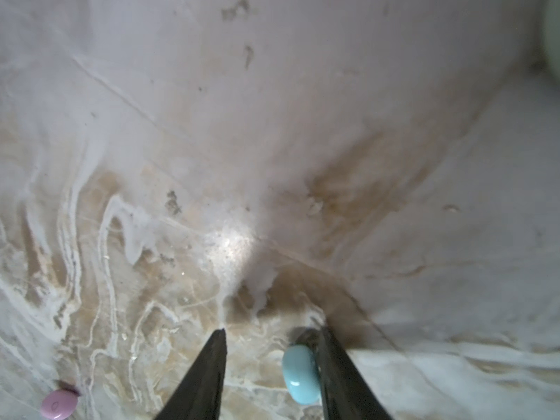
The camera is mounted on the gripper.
Give me the depth of point <215, 271>. Use centimeters. Answer: 9.3 cm.
Give me the depth of point <433, 304>. Use centimeters. Answer: 8.0 cm.
Give me the depth of the light blue earbud at pixel <299, 374>. Use centimeters. Answer: 9.3 cm.
Give me the depth of point <22, 140>. Use centimeters. Answer: 8.6 cm.
Give me the depth of point <297, 356>. Use centimeters. Answer: 9.6 cm.
